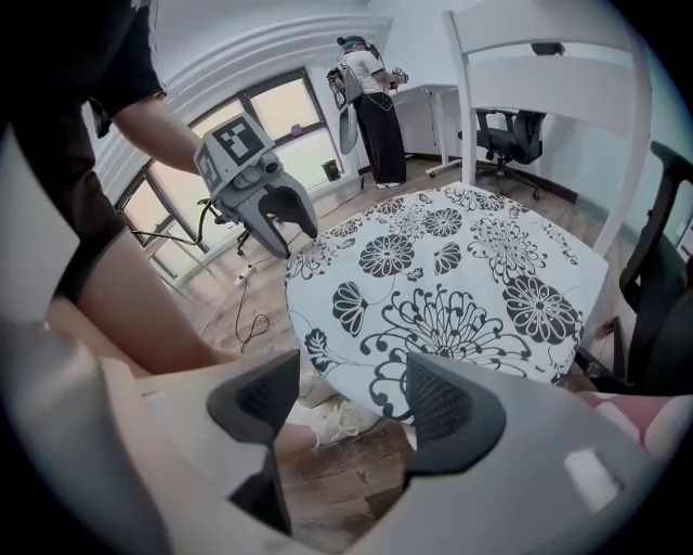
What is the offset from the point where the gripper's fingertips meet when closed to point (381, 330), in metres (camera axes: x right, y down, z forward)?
(0.037, 0.004, 0.055)

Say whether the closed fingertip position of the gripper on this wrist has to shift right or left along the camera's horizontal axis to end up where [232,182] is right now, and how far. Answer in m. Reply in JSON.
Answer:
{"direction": "left", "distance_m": 0.148}

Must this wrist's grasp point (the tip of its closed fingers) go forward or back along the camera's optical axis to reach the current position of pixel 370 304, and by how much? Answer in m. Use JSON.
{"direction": "forward", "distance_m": 0.082}

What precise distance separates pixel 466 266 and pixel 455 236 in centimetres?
6.7

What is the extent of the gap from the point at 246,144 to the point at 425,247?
287 mm

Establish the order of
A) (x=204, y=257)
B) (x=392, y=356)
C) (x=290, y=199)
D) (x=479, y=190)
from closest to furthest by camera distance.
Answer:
(x=392, y=356) → (x=290, y=199) → (x=479, y=190) → (x=204, y=257)

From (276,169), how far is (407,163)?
8.328ft

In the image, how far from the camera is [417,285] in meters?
0.192

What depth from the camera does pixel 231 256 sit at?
1757mm

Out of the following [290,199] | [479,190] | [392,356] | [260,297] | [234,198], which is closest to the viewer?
[392,356]

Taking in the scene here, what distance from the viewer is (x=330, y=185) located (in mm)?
2181

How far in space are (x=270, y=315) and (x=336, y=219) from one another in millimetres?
988

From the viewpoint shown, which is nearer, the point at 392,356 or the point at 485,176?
the point at 392,356

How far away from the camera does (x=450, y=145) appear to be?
1411 mm

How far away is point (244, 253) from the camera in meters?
1.643

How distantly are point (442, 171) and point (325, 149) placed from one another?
1.649 m

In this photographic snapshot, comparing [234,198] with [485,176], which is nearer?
[234,198]

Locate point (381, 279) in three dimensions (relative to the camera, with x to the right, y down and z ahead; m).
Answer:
(0.038, 0.006, 0.215)

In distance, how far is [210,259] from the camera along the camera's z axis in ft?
6.509

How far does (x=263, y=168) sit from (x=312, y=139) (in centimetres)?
250.7

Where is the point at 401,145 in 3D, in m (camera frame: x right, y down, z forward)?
(0.458, -1.227, 1.275)

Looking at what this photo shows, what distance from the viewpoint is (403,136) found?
6.509 ft

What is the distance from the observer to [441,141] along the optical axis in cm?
126.9

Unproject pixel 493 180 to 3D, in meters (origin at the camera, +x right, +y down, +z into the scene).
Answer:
(1.290, -0.868, 1.090)

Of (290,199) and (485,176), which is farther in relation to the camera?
(485,176)

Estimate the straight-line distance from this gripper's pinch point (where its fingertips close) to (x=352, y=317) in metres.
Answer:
0.074

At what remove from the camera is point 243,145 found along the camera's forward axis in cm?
14.5
